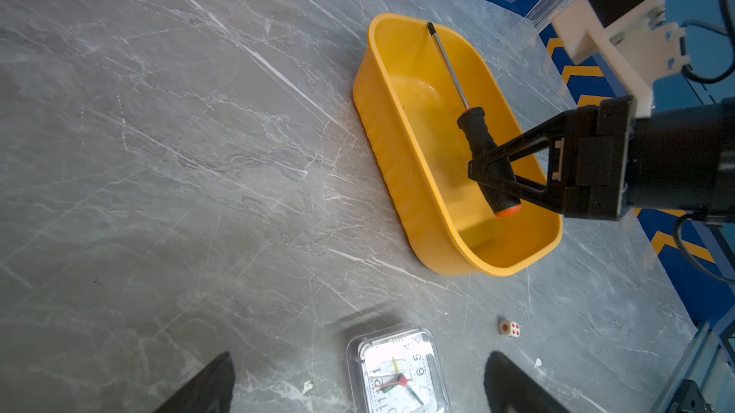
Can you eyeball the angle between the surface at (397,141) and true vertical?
4°
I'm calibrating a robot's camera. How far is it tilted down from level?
54°
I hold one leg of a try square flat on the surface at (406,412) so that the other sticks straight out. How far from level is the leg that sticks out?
77°
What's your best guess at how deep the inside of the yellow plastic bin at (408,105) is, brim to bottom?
6 cm
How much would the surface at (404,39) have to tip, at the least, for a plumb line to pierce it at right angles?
79°
